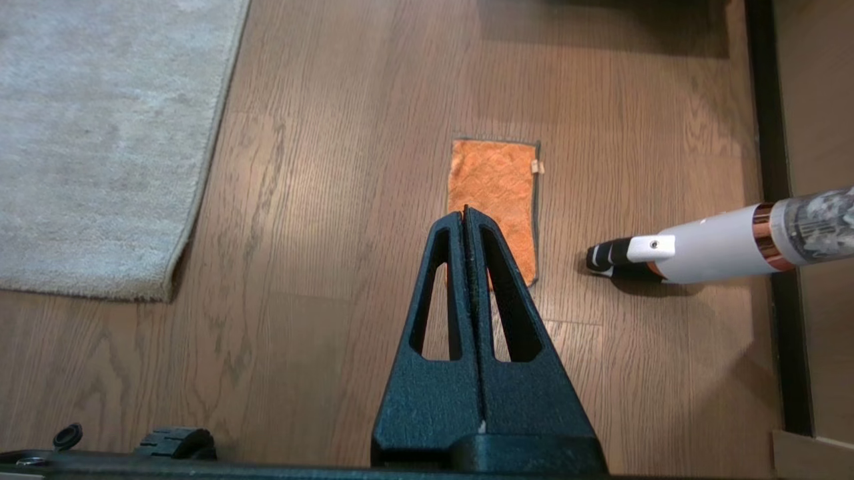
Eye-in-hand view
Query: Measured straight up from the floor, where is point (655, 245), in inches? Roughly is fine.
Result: It's 5 inches up.
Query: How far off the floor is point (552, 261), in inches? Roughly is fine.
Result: Its height is 0 inches.
